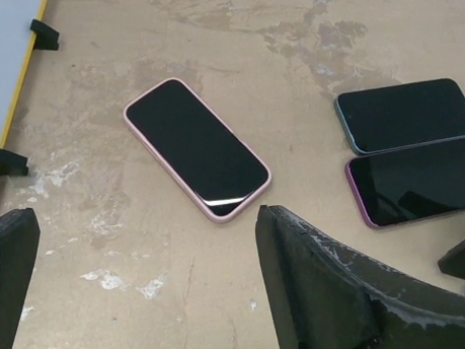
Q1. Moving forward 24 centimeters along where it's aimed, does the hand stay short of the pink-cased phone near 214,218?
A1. No

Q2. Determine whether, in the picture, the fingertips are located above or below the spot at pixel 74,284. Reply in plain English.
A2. The fingertips appear above the spot at pixel 74,284 in the picture.

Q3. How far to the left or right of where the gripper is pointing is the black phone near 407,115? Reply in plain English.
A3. The horizontal offset in the image from the tool tip to the black phone near 407,115 is 25.4 centimeters right.

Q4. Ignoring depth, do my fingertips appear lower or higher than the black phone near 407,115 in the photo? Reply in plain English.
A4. In the photo, the fingertips appear lower than the black phone near 407,115.

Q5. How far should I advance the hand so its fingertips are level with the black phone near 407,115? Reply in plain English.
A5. The fingertips would draw even with the black phone near 407,115 after a forward move of 24.4 centimeters.

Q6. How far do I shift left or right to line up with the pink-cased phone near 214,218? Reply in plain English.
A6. The lateral move that lines the hand up with the pink-cased phone near 214,218 is 4.6 centimeters right.

